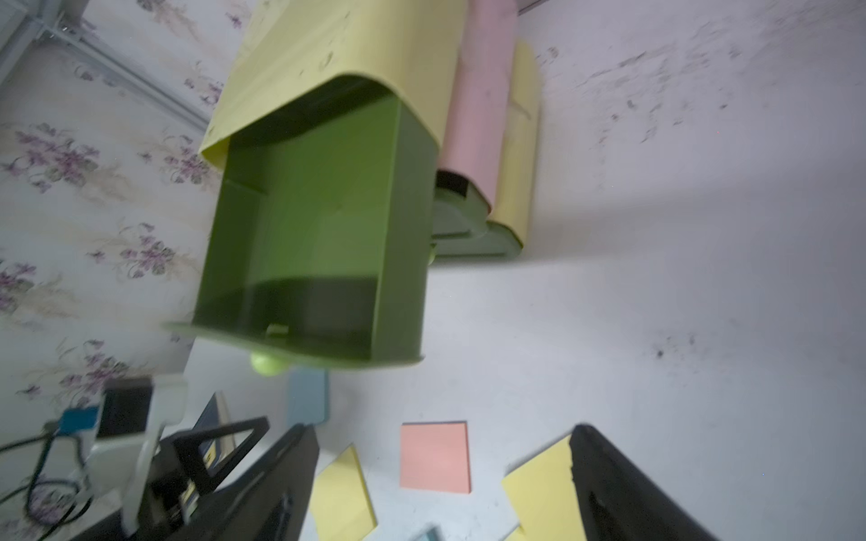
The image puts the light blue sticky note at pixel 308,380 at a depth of 41.8 centimeters.
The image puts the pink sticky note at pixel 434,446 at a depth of 29.3 centimeters.
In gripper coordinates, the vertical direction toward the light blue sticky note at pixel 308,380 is down.
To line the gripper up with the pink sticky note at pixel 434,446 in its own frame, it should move 0.3 centimeters left and 18.5 centimeters down.
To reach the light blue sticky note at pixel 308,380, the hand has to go left.
